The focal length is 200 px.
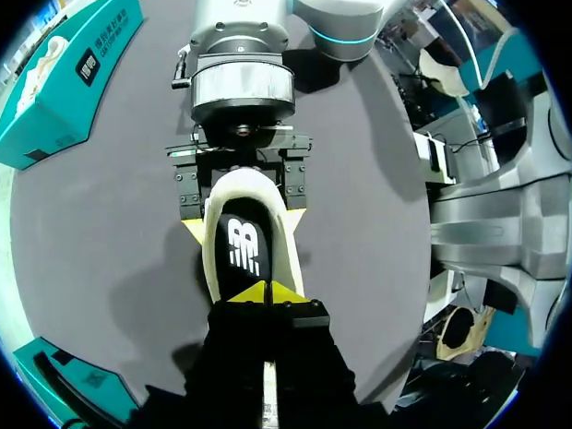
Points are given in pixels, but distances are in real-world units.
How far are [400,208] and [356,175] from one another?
0.108 meters

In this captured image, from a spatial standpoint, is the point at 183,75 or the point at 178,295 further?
the point at 178,295

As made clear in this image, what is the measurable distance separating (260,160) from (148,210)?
0.158 m

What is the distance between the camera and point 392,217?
29.2cm

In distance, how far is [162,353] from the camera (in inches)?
7.17

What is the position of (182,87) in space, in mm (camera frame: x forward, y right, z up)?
(132, -94, 117)

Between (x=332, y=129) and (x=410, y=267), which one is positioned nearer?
(x=332, y=129)

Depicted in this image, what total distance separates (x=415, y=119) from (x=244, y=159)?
1.556m

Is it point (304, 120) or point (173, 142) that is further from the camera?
point (304, 120)

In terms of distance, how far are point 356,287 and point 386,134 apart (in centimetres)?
27.1

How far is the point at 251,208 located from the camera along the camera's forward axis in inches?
7.49

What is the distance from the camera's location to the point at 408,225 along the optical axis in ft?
0.992

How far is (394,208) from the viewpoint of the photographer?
11.60 inches

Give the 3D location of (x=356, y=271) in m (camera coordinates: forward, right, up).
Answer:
(0.266, 0.104, -0.084)

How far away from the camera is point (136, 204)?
0.194m

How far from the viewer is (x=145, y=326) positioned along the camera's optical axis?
181mm

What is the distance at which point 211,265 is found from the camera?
0.153m

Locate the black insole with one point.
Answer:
(242,244)
